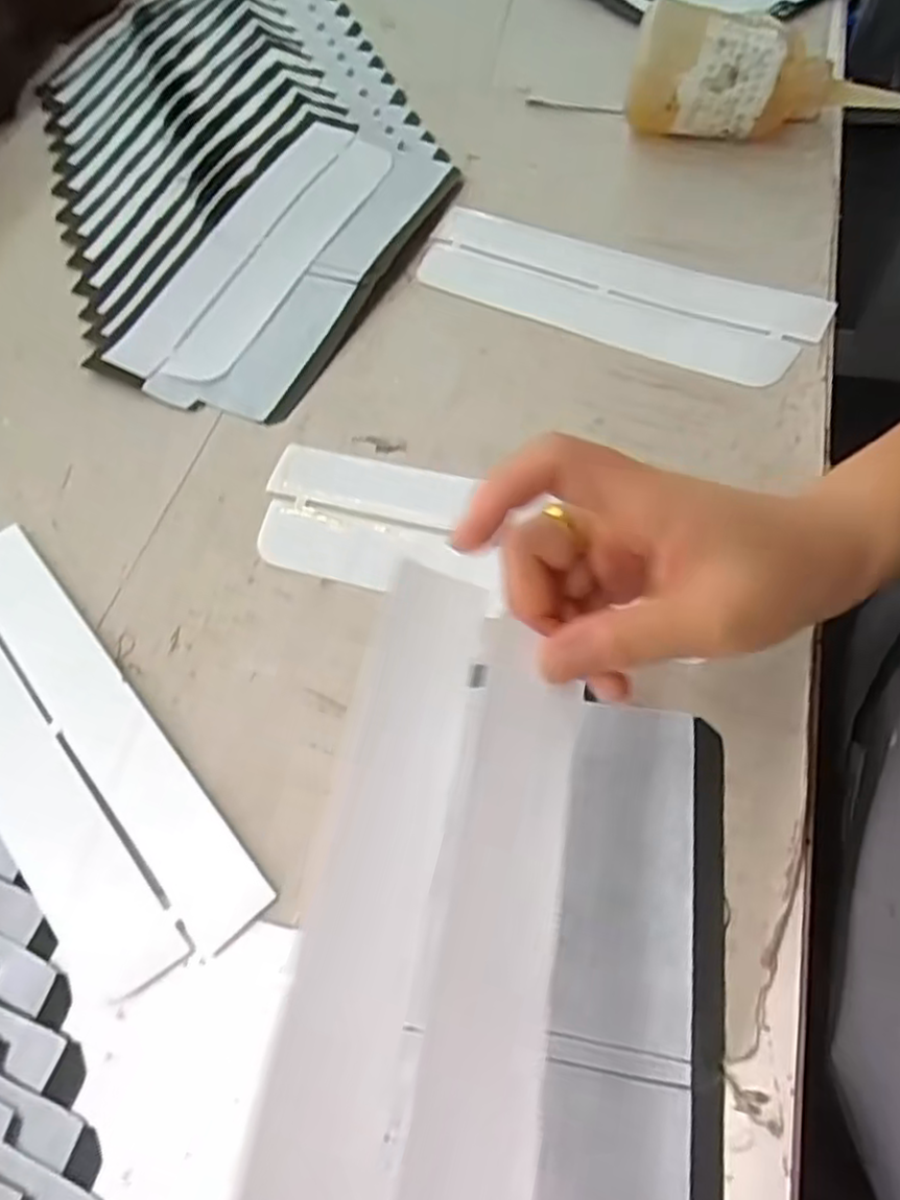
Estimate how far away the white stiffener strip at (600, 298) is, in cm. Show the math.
Edges: (430, 245), (817, 343)
Physical span ≈ 22.0 cm
Apparent span = √((817 - 430)² + (343 - 245)²) = 399 px
Focal length ≈ 730 px
Depth = focal length · physical span / apparent span = 730 · 22.0 / 399 = 40.3 cm
